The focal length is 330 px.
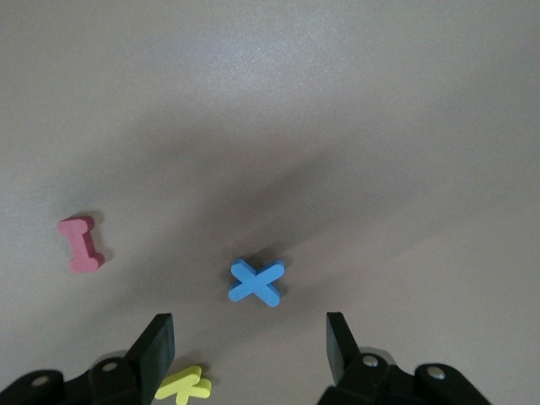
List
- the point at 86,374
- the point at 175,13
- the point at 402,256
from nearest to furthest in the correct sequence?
the point at 86,374, the point at 175,13, the point at 402,256

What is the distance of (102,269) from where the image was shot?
0.19m

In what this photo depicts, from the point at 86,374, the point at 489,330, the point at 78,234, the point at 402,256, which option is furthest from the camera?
the point at 489,330

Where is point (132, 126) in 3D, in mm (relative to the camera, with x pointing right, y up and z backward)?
(-74, 41, -172)

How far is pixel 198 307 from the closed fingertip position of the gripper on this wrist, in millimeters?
54

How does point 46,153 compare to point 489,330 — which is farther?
point 489,330

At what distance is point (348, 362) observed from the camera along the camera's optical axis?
0.11m

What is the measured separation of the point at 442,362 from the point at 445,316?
38 millimetres

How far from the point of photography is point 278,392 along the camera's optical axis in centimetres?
22.7

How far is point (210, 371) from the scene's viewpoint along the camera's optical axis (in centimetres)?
21.8

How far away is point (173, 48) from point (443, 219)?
0.596 feet

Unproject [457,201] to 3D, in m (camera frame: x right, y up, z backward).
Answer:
(0.113, 0.002, -0.196)

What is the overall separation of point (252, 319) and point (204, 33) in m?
0.17

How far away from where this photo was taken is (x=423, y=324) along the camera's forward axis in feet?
0.72

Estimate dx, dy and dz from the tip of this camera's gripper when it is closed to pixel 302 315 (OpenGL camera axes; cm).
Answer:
(3.1, -1.3, -4.7)

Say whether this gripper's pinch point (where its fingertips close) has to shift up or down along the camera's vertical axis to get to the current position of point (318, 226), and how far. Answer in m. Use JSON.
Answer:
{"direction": "up", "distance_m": 0.046}

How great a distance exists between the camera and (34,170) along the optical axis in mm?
175

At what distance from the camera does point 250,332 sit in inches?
8.34

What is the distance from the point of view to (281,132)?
0.584ft

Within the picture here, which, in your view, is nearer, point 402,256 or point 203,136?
point 203,136

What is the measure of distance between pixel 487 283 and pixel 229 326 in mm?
172

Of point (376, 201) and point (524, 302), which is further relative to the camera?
point (524, 302)

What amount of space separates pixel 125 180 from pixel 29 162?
0.167ft

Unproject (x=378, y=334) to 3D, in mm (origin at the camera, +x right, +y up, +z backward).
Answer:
(72, -88, -219)

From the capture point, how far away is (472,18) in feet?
0.55

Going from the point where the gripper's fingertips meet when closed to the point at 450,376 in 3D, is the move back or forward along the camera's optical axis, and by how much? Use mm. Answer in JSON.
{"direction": "back", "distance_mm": 66}

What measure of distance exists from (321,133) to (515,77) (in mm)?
112
